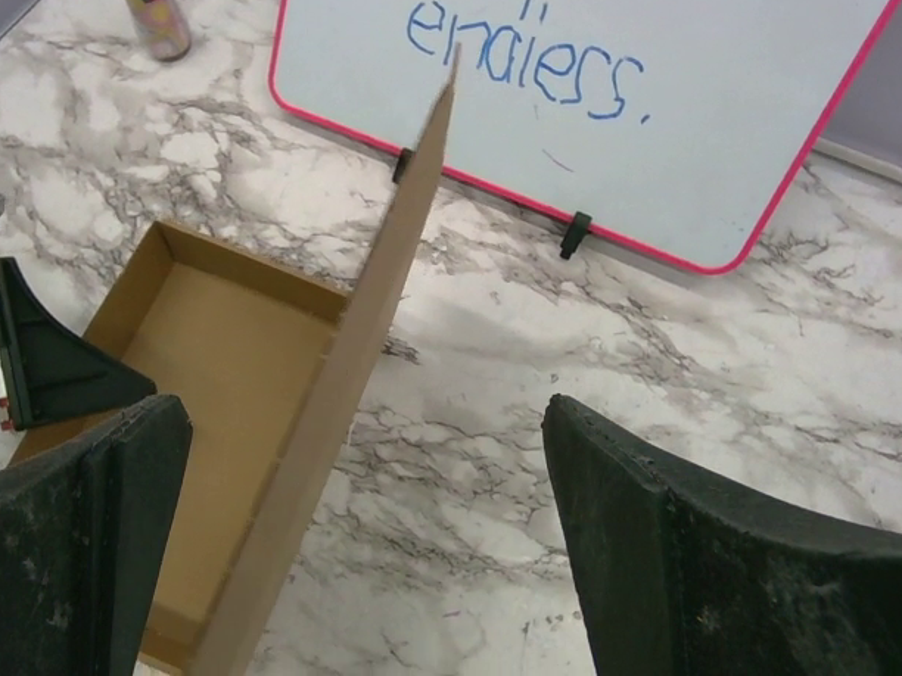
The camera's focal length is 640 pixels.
The approach-axis offset between the TCP and the box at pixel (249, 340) is 9 inches.
In the photo, the box is found to the left of the gripper.
